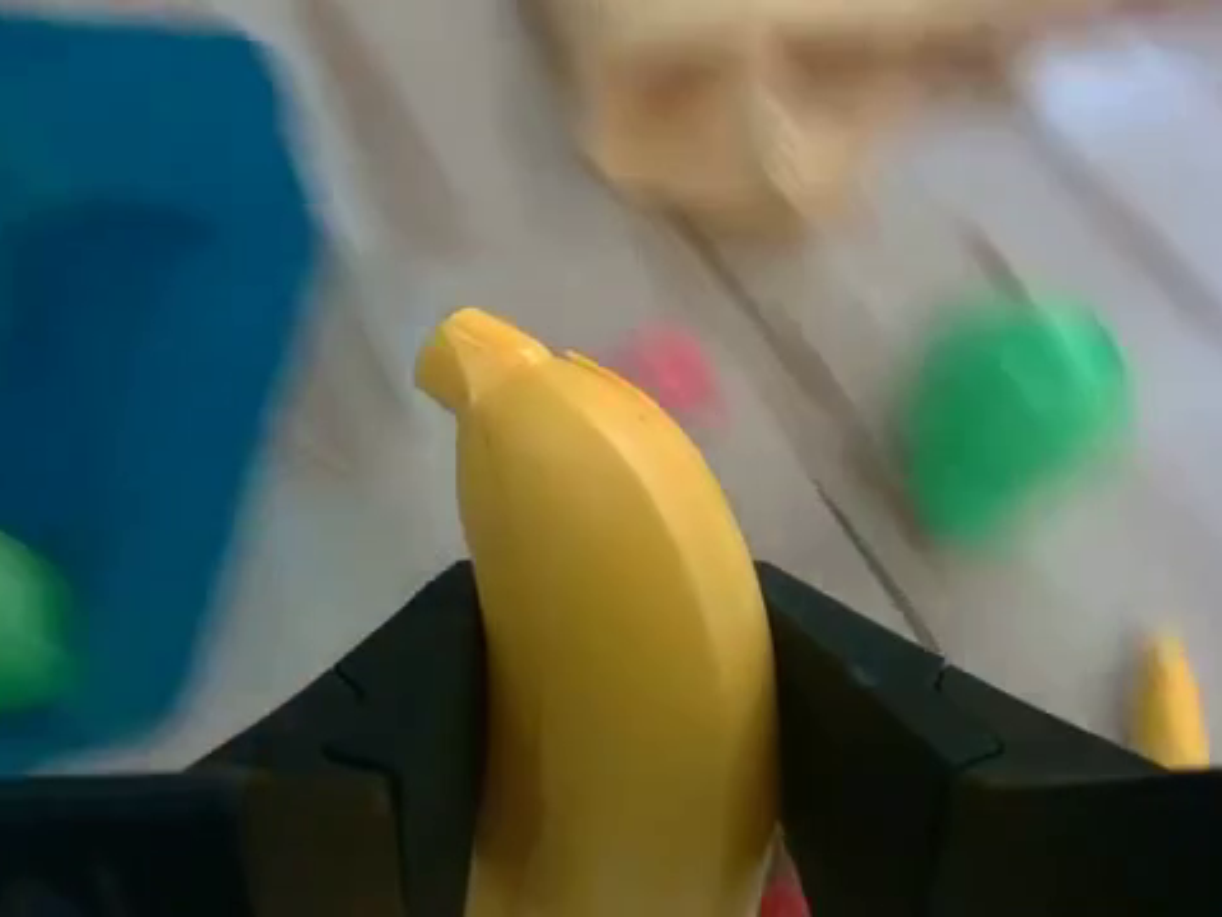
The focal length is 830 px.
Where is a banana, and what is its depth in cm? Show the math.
Pixel: (627, 816)
Edges: (485, 624), (759, 598)
Span in pixels = sqrt((759 - 485)^2 + (624 - 598)^2) = 275 px
Real span ≈ 2.9 cm
Depth = focal length * real span / span in pixels = 830 * 2.9 / 275 = 8.8 cm
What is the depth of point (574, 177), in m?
0.27
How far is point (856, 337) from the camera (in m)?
0.24
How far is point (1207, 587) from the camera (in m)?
0.21
